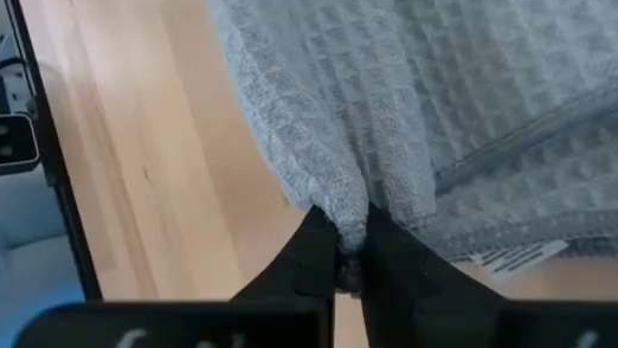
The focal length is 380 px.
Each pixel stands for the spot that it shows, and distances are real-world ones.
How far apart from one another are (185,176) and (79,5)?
155mm

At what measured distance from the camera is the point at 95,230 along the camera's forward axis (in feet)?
1.032

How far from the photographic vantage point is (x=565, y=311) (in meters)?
0.036

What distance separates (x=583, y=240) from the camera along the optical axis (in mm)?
104

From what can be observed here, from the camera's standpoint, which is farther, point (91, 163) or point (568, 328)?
point (91, 163)

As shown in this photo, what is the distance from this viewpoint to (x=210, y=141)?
0.208m

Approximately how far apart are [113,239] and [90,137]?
7.9 centimetres

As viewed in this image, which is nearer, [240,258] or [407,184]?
[407,184]

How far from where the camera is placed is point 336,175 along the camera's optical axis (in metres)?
0.098

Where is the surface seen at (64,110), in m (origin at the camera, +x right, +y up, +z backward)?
(-0.198, 0.051, -0.313)

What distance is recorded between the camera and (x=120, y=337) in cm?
3.6

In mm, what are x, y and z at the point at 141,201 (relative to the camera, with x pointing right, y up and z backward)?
(-113, -19, -263)

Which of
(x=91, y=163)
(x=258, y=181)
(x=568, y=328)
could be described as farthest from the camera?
(x=91, y=163)

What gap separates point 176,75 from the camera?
0.216 meters

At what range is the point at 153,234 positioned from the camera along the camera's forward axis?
0.855 feet

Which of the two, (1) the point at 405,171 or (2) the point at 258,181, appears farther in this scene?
(2) the point at 258,181

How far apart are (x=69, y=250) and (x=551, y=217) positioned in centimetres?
37.1

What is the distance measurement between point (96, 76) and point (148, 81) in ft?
0.219

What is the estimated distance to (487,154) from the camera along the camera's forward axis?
0.113 meters

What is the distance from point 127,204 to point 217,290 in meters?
0.102

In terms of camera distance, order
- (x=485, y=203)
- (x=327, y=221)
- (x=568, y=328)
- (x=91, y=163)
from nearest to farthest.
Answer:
(x=568, y=328), (x=327, y=221), (x=485, y=203), (x=91, y=163)

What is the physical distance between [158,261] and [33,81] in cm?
21.2

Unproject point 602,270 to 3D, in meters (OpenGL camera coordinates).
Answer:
(0.084, -0.028, -0.109)
